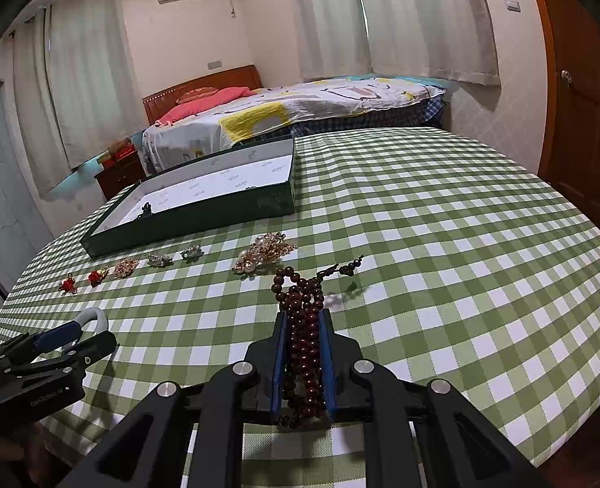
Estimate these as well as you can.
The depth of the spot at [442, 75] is 1.11 meters.
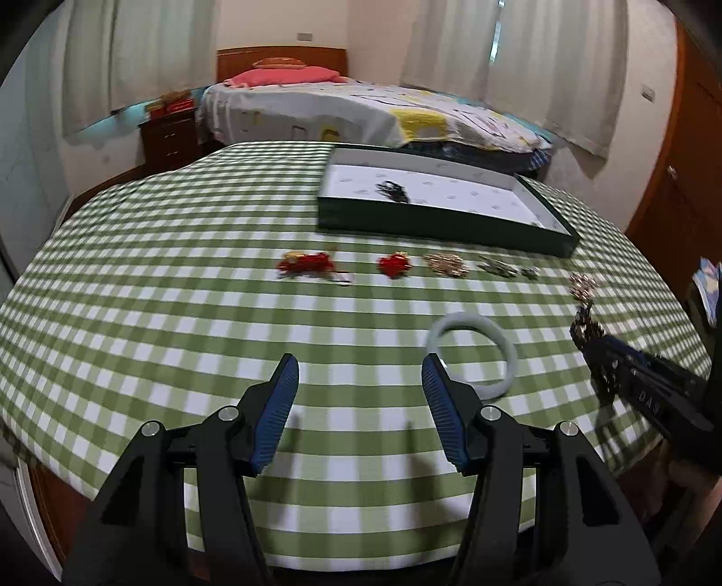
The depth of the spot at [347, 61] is 2.20 meters.
